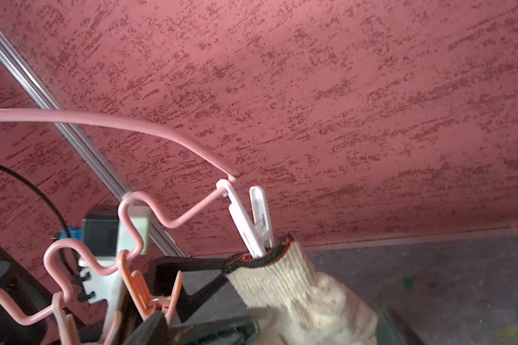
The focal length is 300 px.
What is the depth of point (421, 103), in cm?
46.3
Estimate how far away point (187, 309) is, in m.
0.316
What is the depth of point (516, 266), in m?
0.455
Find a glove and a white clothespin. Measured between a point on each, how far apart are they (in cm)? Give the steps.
Glove: at (316, 322), depth ≈ 22.9 cm
White clothespin: at (253, 245), depth ≈ 23.9 cm
Gap across the image ≈ 7.1 cm
Depth gap = 23.9 − 22.9 = 1.0 cm
Straight-line distance = √(gap across the image² + depth gap²) = √(7.1² + 1.0²) = 7.2 cm
